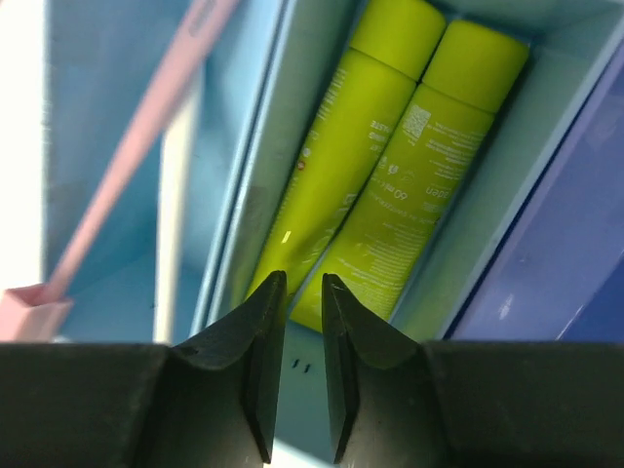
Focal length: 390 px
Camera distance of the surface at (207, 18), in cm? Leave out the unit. 14.3
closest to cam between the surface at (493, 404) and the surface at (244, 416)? surface at (493, 404)
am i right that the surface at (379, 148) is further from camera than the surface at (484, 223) yes
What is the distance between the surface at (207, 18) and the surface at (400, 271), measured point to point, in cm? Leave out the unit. 12.6
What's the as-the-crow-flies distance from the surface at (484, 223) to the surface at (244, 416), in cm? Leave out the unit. 8.5
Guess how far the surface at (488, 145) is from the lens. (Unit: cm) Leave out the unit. 14.6
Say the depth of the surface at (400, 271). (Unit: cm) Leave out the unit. 16.5
